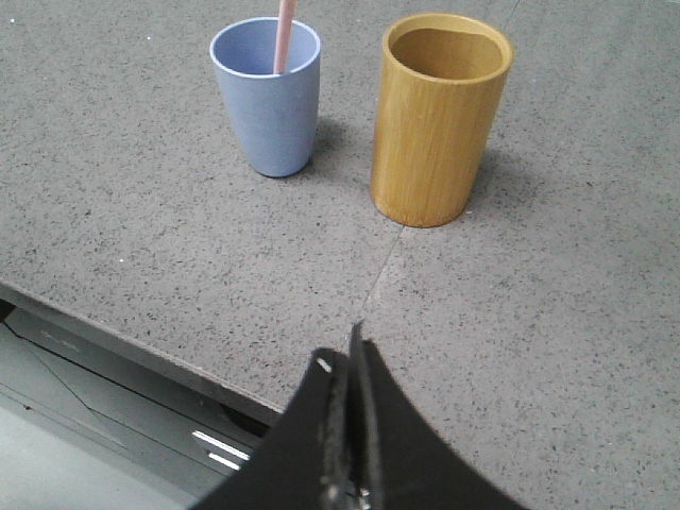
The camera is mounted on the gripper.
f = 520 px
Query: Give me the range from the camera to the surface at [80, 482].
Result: About 110 cm.
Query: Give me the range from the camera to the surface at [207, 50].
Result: About 56 cm.
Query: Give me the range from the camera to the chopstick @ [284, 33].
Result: About 31 cm.
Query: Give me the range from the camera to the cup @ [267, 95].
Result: About 36 cm.
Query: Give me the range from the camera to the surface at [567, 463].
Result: About 30 cm.
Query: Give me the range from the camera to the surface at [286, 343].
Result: About 35 cm.
